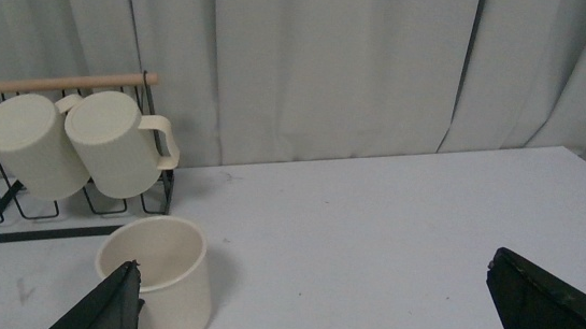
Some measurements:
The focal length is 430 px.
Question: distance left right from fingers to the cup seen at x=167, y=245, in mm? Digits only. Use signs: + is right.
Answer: -103

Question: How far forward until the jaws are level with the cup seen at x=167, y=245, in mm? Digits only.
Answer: 253

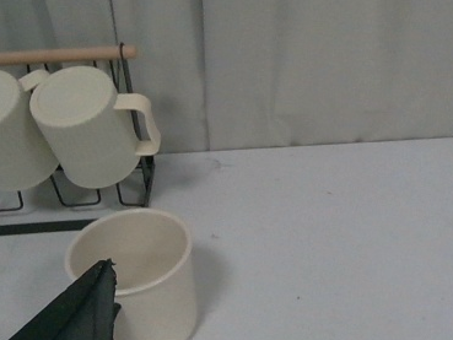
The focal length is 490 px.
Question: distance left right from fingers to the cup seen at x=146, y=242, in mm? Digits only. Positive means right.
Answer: -103

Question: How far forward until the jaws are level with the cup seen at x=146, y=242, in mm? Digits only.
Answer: 252

